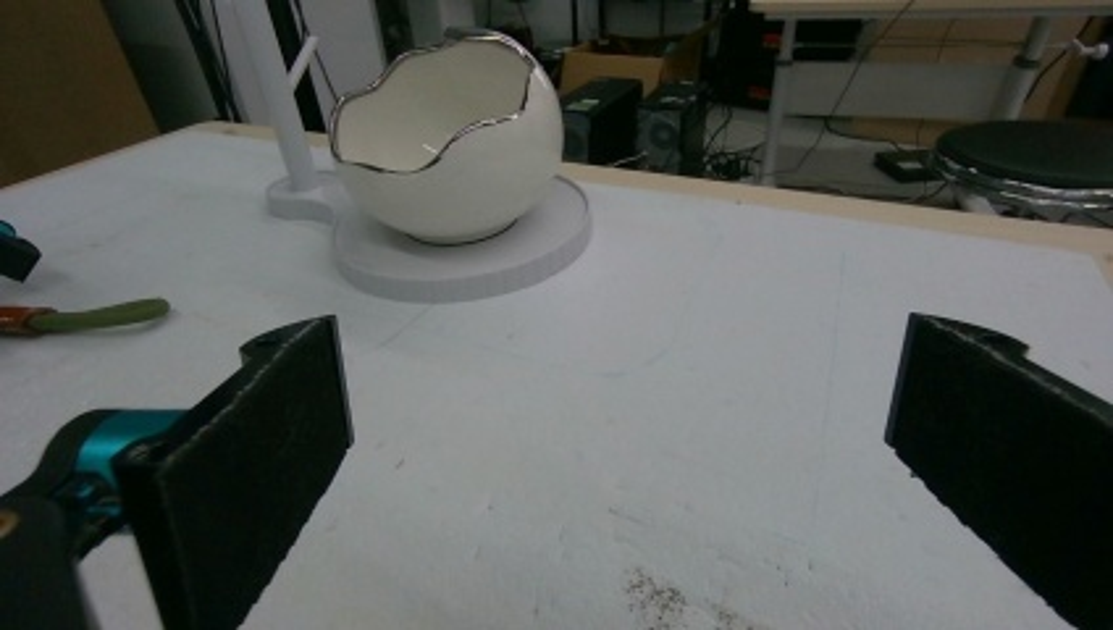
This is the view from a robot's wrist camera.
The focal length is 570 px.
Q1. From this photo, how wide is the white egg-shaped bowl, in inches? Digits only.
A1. 4.8

